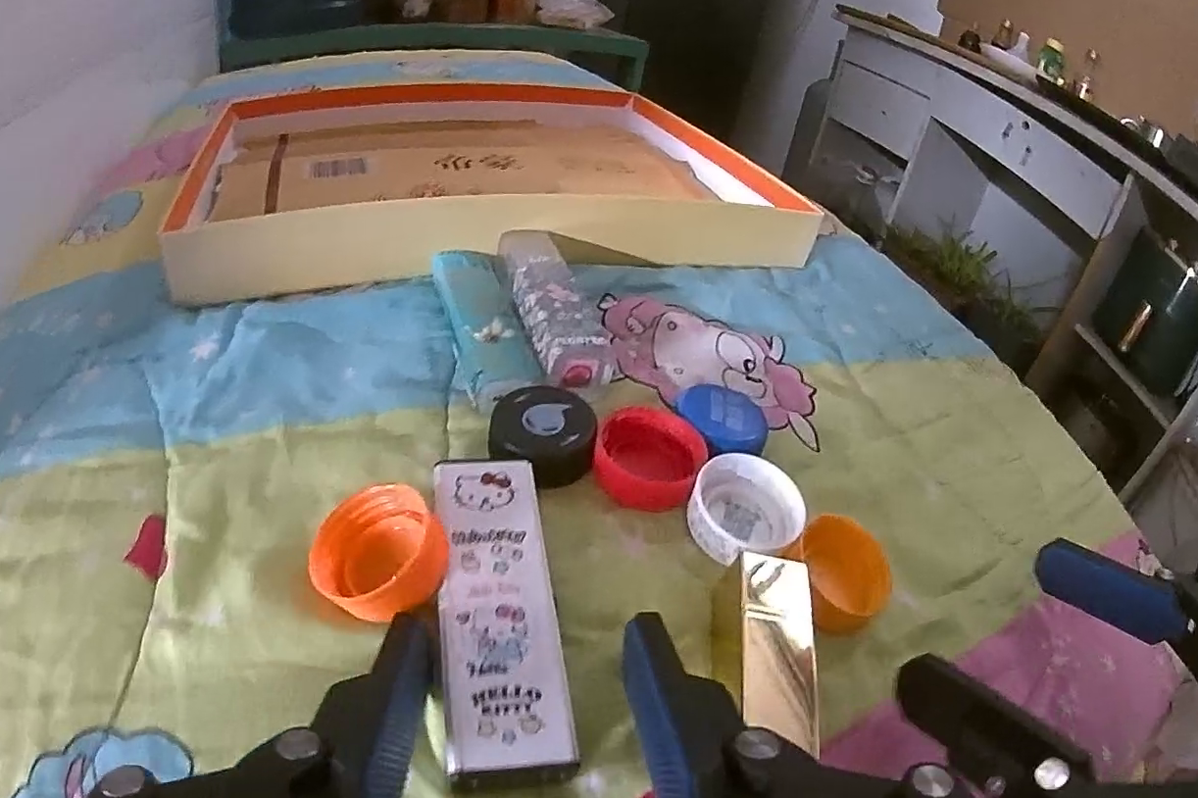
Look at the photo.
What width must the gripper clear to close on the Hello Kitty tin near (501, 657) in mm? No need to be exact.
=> 24 millimetres
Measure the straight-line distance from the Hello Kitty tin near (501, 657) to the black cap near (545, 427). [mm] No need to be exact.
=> 66 millimetres
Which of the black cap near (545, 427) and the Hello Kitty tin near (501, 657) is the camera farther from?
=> the black cap
